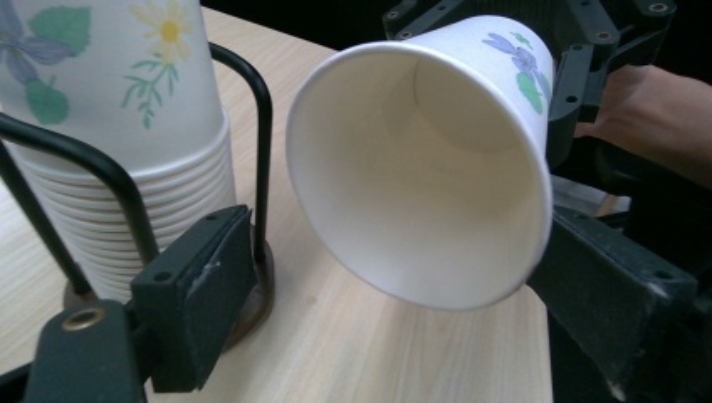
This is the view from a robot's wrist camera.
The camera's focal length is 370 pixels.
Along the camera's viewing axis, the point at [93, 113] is 10.4 cm out.
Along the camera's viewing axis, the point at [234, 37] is 50.4 cm out.
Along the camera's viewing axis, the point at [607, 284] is 6.1 cm out.
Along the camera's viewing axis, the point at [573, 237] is 7.1 cm out.
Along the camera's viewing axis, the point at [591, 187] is 147.1 cm out.
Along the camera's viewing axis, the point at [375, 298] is 23.6 cm out.
